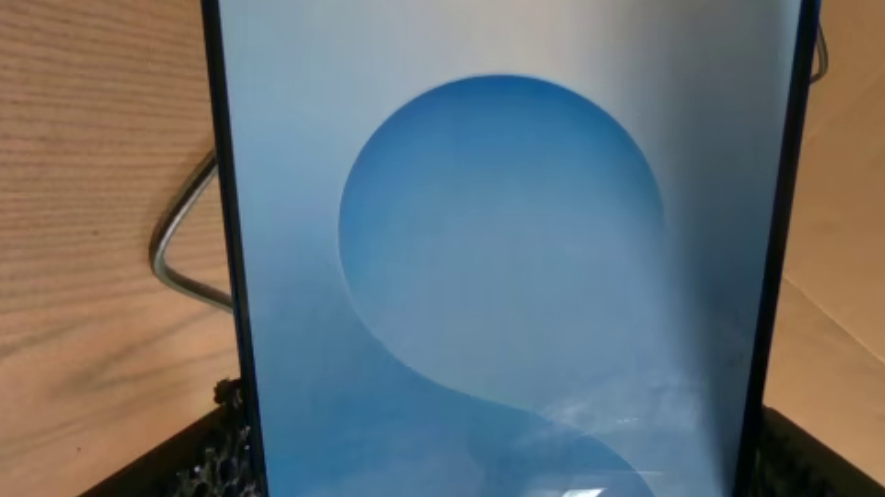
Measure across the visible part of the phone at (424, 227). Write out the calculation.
Physical size: about 7.5 cm
Opposite edges: (226, 227), (786, 227)
Apparent size = 786 - 226 = 560 px
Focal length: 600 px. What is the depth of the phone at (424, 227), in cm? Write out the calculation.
Depth = focal length * physical size / apparent size = 600 * 7.5 / 560 = 8.0 cm
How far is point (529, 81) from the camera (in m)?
0.07
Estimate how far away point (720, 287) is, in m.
0.08
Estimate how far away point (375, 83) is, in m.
0.07
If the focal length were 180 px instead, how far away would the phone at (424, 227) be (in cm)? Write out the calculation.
Depth = focal length * physical size / apparent size = 180 * 7.5 / 560 = 2.4 cm
